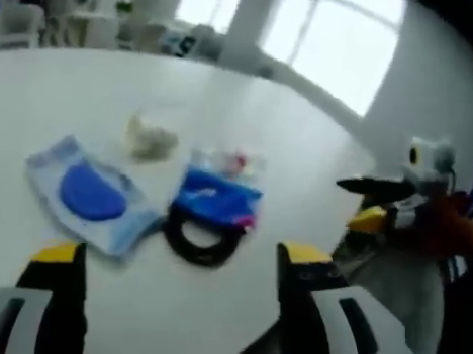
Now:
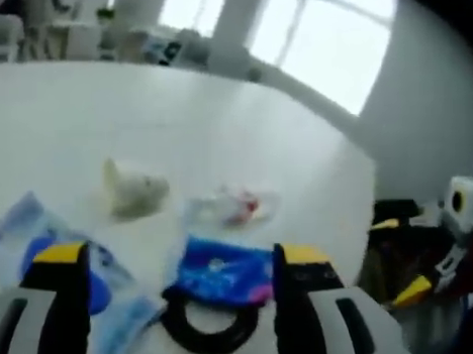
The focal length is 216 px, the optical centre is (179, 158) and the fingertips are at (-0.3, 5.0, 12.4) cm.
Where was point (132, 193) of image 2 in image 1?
[150, 139]
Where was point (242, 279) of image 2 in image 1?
[229, 206]
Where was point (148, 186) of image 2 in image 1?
[162, 136]
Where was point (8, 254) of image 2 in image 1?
[50, 175]
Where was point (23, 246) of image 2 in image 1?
[63, 170]
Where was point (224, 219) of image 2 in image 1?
[220, 170]
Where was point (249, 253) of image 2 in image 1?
[236, 188]
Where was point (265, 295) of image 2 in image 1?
[246, 221]
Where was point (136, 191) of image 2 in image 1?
[153, 138]
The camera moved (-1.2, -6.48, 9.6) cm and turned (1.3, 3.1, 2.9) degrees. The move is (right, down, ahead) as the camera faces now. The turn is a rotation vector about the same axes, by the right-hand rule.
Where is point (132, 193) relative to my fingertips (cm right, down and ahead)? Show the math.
In image 1: (150, 139)
Lens distortion: small
Corrected for the turn = (150, 139) rotated by (-1.3, -3.1, -2.9) degrees = (137, 146)
Disparity in y = 146 - 193 = -47 px
Pixels from centre = 146 - 158 = -12 px
Depth = (focal length * move down - pixels from centre * move ahead) / disparity = (216 * (-6.48) - (-12) * 9.6) / (-47) = (-1399.68 - (-115.2)) / (-47) = -1284.48 / (-47) = 27.3 cm
Right of the camera = (x - centre x) * depth / focal length = (132 - 179) * 27.3 / 216 = -5.9 cm
Down from the camera = (y - centre y) * depth / focal length = (193 - 158) * 27.3 / 216 = 4.4 cm
From the fingertips = (right, down, depth) - fingertips = (-5.9, 4.4, 27.3) - (-0.3, 5.0, 12.4) = (-5.6, -0.6, 14.9) cm
If I closed now, would that point be between the fingertips? no
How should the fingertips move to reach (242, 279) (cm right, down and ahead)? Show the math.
In image 1: (229, 206)
Lens distortion: too large to triangulate
Depth by eye ≈ 20.8 cm
Right of the camera ≈ 7.1 cm
Down from the camera ≈ 13.8 cm
From the fingertips = (right, down, depth) - fingertips = (7.1, 13.8, 20.8) - (-0.3, 5.0, 12.4) = (7.4, 8.8, 8.4) cm
If I closed now, would that point be between the fingertips? no
